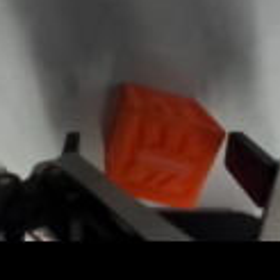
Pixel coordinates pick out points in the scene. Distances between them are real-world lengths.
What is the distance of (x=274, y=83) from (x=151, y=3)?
102 mm

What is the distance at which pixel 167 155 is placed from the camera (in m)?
0.158

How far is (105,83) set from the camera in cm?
18.8

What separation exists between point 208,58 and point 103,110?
0.264ft

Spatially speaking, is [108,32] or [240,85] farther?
[240,85]

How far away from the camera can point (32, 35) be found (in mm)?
168

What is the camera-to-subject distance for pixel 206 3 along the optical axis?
17.5cm

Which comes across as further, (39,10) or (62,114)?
(62,114)

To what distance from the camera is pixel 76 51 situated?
17.6cm

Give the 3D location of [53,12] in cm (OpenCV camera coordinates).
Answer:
(-5.5, -8.2, 16.4)

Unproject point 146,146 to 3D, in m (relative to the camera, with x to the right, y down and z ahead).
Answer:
(0.003, 0.003, 0.154)

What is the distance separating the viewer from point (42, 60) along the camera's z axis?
0.175 m

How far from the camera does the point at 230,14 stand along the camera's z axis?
7.07 inches

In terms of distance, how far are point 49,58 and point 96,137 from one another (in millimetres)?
68

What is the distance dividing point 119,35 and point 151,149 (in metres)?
0.079

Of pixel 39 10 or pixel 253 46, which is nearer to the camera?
pixel 39 10

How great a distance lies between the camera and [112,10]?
0.168 m
